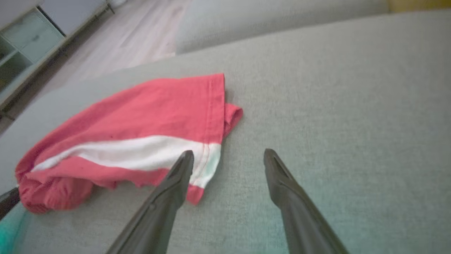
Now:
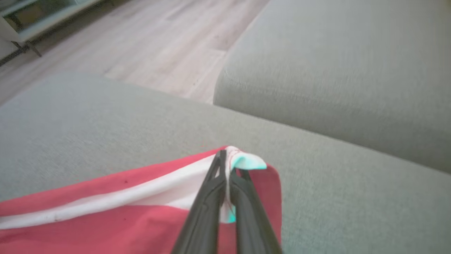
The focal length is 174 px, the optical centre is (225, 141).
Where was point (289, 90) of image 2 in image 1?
[225, 29]
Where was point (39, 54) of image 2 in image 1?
[13, 118]
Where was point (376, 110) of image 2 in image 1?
[286, 14]
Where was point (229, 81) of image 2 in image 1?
[182, 44]
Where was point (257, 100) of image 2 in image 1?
[207, 48]
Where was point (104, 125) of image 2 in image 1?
[99, 87]
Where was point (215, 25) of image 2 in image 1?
[164, 35]
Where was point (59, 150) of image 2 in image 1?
[71, 111]
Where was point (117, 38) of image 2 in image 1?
[81, 78]
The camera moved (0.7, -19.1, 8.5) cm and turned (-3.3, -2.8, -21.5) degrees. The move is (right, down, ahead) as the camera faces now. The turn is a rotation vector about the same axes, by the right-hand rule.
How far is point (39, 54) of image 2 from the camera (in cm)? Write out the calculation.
Same point in image 1: (13, 118)
Lens distortion: too large to triangulate
Depth by eye ≈ 130.0 cm
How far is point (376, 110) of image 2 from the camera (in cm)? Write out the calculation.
Same point in image 1: (286, 14)
Lens distortion: small
Corrected for the turn = (286, 14) rotated by (3.3, 2.8, 21.5) degrees = (346, 30)
Shift in y = 30 - 110 = -80 px
Pixels from centre = 30 - 141 = -111 px
Depth = (focal length * move down - pixels from centre * move ahead) / shift = (174 * (-19.1) - (-111) * 8.5) / (-80) = (-3323.4 - (-943.5)) / (-80) = -2379.9 / (-80) = 29.7 cm
